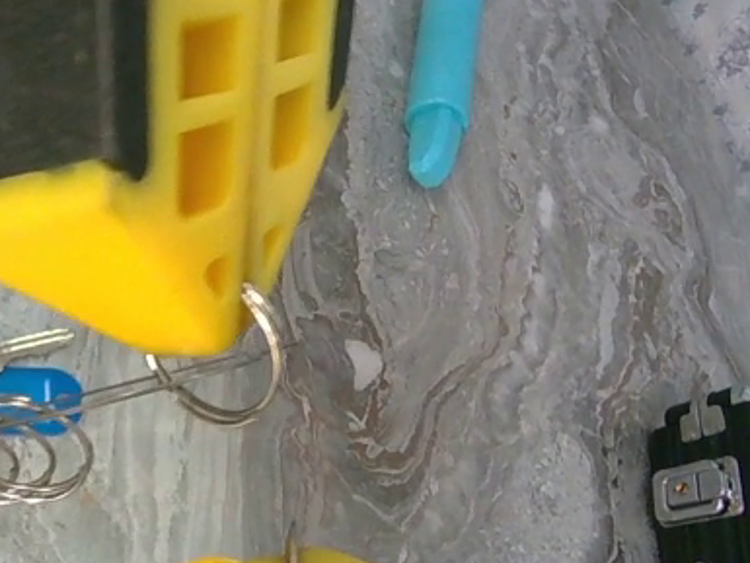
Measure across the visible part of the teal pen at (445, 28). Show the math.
Physical size ≈ 3.2 cm
Edge pixels: (420, 24), (480, 34)
Size in the image = √((480 − 420)² + (34 − 24)²) = 61 px
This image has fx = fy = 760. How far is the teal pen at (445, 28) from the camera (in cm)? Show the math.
Distance = focal length × physical size / size in the image = 760 × 3.2 / 61 = 39.9 cm
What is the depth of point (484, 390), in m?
0.343
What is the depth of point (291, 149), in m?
0.102
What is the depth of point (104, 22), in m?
0.063
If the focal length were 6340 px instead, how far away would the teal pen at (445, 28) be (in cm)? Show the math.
Distance = focal length × physical size / size in the image = 6340 × 3.2 / 61 = 332.6 cm
